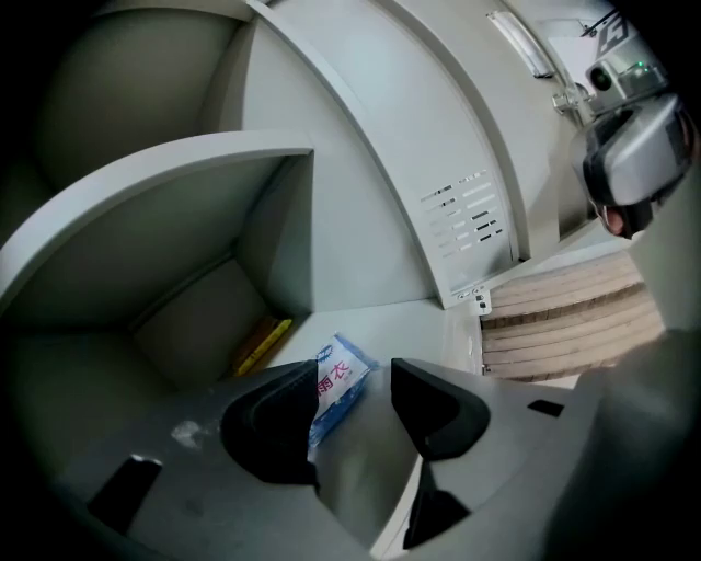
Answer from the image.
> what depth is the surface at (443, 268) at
Roughly 0.128 meters.
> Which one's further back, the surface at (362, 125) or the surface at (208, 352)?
The surface at (208, 352) lies farther out.
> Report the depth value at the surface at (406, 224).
It's about 0.140 meters away.
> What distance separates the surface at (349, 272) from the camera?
Around 0.207 meters.
